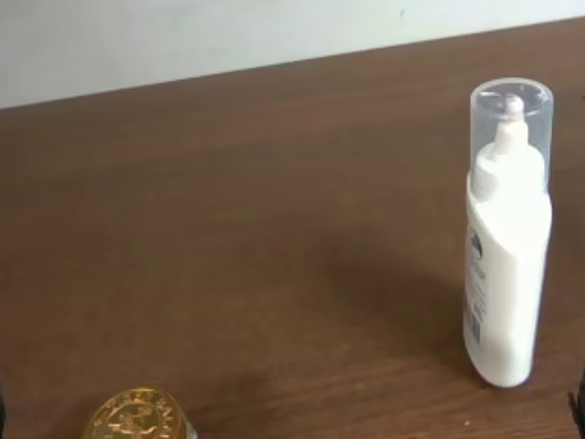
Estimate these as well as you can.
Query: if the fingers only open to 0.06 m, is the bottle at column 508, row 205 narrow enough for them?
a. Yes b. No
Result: a.
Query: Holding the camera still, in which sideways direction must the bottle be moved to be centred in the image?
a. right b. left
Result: b.
